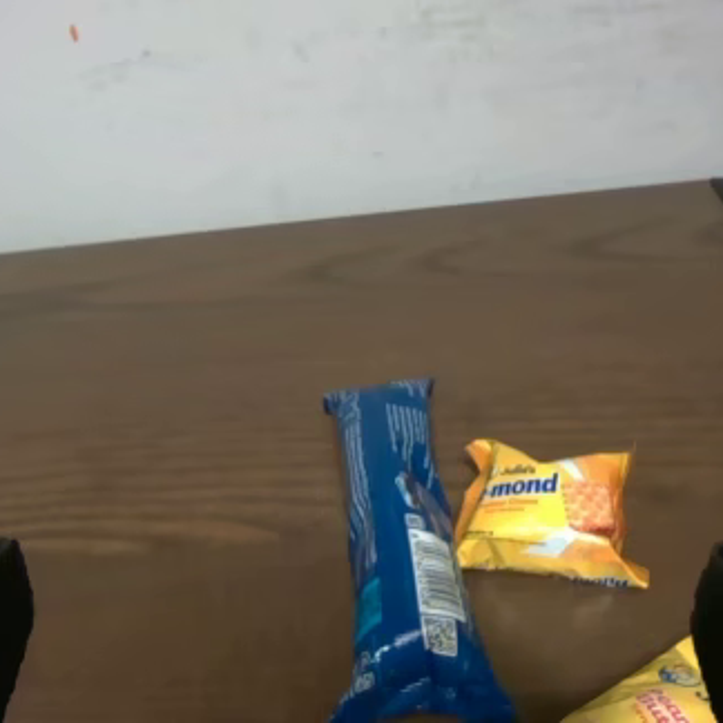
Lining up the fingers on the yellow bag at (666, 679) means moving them 97 mm to the right and 125 mm down.
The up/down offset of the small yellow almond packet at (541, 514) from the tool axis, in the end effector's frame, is 116 mm down.
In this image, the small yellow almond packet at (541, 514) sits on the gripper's right.
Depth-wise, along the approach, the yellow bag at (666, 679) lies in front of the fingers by 81 mm.
